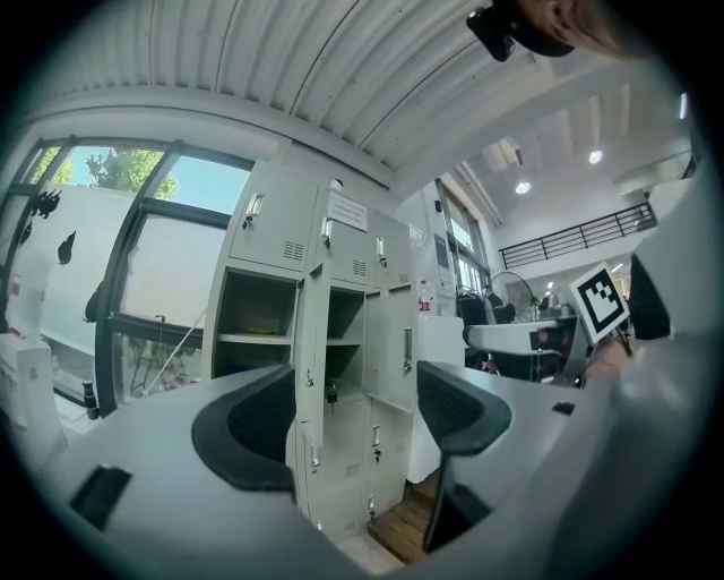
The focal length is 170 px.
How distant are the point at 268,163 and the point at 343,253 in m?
0.51

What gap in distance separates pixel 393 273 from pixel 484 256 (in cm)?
568.4

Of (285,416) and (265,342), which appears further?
(265,342)

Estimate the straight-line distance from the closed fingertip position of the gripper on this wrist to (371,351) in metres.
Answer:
0.59

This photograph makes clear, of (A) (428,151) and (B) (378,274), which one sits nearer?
(B) (378,274)

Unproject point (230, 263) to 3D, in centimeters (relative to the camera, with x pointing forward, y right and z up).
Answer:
(45.8, -40.6, 6.9)

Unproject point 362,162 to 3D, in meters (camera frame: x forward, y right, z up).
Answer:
(1.458, 0.022, 1.197)

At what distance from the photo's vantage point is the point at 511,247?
4.65 metres

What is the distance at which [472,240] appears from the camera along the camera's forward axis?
440.1cm

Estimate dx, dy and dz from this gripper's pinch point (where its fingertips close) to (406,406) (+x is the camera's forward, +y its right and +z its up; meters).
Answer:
(0.357, 0.139, -0.331)

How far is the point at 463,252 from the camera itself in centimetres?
357.1

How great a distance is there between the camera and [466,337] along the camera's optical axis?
0.17m

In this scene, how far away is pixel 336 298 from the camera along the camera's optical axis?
3.260ft

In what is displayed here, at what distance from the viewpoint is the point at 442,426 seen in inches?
2.37

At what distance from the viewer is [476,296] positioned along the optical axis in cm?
214.6

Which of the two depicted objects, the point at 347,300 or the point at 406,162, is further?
the point at 406,162

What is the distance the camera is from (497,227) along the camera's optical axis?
16.658ft

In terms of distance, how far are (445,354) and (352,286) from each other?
724mm

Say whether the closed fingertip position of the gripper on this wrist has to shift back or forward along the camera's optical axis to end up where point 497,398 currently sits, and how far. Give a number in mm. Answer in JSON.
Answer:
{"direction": "back", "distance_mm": 68}

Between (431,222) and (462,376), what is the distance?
8.401ft

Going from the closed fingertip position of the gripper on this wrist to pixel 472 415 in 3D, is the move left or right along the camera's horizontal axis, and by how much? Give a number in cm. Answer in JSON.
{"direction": "right", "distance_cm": 3.1}

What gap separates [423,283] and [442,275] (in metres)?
1.29

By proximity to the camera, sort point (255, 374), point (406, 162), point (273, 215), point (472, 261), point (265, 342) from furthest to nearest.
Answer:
point (472, 261), point (406, 162), point (273, 215), point (265, 342), point (255, 374)

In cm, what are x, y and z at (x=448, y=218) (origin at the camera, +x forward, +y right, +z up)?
(342.0, 196.4, 150.0)

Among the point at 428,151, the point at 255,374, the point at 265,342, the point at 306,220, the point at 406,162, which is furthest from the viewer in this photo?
the point at 406,162

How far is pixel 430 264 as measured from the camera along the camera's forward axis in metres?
1.44

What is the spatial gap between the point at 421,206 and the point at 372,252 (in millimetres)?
1831
